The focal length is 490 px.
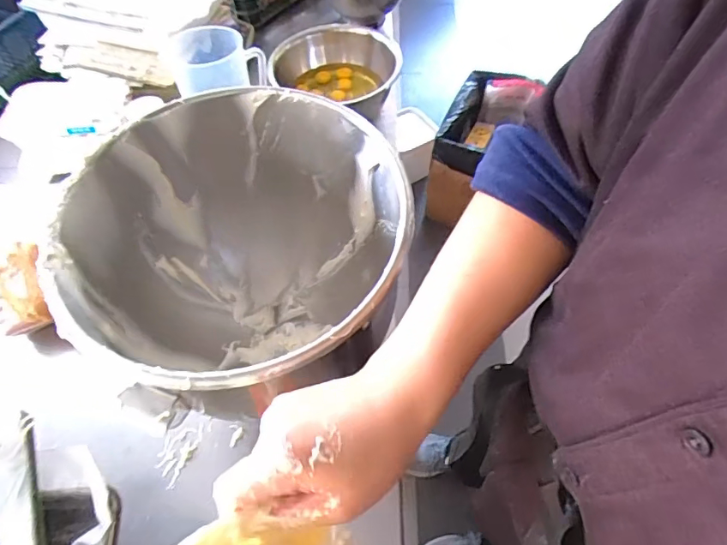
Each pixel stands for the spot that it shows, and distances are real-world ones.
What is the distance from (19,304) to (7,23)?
2036mm

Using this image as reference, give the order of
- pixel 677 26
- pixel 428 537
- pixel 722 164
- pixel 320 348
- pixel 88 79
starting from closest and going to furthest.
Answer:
pixel 722 164
pixel 677 26
pixel 320 348
pixel 88 79
pixel 428 537

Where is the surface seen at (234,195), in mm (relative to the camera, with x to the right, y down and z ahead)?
(-186, -111, 700)

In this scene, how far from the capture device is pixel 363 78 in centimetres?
109.4

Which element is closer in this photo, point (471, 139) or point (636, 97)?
point (636, 97)

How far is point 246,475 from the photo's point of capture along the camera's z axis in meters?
0.293

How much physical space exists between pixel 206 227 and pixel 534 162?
0.511 metres

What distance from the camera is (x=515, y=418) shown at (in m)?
0.383

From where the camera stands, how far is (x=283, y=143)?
63.8 cm

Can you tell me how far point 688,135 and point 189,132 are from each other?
534 mm

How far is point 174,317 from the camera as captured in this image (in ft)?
2.227

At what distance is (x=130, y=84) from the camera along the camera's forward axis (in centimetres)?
94.6

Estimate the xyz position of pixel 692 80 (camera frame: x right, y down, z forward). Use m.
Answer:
(0.141, -0.083, 0.209)

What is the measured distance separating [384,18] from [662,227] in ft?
3.988

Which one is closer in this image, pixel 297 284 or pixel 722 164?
pixel 722 164

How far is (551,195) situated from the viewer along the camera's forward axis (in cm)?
34.2

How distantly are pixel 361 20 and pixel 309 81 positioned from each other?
0.276 m

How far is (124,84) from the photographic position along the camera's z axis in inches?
37.35

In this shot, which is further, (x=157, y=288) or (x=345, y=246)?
(x=345, y=246)

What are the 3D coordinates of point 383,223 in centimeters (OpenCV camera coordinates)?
(2.6, -6.3, 62.1)

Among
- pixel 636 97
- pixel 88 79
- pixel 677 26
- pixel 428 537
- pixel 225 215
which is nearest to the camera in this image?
pixel 677 26

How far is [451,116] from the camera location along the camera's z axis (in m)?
1.725

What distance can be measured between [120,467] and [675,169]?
0.723 m
